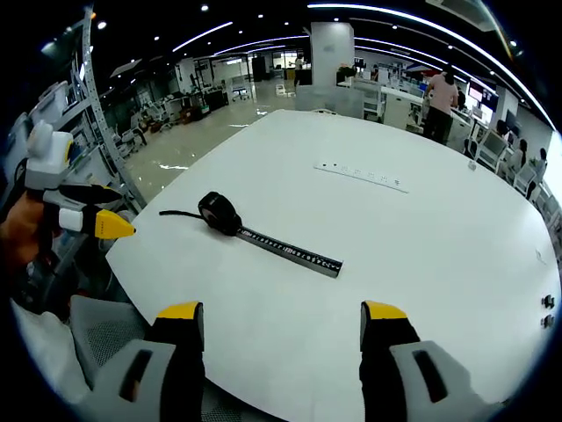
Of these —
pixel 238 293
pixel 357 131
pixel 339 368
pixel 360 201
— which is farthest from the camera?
pixel 357 131

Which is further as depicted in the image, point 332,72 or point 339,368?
point 332,72

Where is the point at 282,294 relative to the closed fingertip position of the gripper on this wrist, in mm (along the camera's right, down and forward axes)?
(-7, 66, 168)

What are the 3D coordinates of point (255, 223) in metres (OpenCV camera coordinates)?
(-0.064, 0.013, 0.405)

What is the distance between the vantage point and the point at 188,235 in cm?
39.6

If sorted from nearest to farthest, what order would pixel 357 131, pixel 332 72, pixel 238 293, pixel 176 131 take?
1. pixel 238 293
2. pixel 357 131
3. pixel 176 131
4. pixel 332 72

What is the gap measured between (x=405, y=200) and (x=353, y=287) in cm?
29.6

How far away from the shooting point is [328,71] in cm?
403.6

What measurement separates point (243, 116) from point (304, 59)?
317.3 centimetres

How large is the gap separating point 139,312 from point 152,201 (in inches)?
14.66

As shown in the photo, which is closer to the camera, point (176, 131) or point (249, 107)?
point (176, 131)

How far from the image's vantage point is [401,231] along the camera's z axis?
357 mm

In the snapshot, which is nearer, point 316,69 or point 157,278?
point 157,278

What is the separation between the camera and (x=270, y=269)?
0.327 metres

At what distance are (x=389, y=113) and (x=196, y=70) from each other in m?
5.302

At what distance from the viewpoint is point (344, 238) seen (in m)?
0.360

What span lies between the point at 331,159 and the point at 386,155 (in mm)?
230

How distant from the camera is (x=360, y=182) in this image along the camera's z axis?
0.479m

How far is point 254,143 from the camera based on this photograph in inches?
27.27

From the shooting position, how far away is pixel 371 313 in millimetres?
74

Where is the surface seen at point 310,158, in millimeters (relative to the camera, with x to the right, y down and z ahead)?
(85, -190, 578)

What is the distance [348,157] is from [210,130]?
3.397m

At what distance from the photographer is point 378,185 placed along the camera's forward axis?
0.466 metres

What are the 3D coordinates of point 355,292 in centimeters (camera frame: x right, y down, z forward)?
(12.1, 12.7, 28.3)

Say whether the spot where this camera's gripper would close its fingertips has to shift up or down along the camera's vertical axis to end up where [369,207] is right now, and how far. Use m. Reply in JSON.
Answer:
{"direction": "up", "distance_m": 0.085}

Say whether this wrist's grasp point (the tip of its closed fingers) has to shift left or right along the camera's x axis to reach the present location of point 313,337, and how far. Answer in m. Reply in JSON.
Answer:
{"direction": "right", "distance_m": 0.040}

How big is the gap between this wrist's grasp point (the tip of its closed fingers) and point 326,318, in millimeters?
177
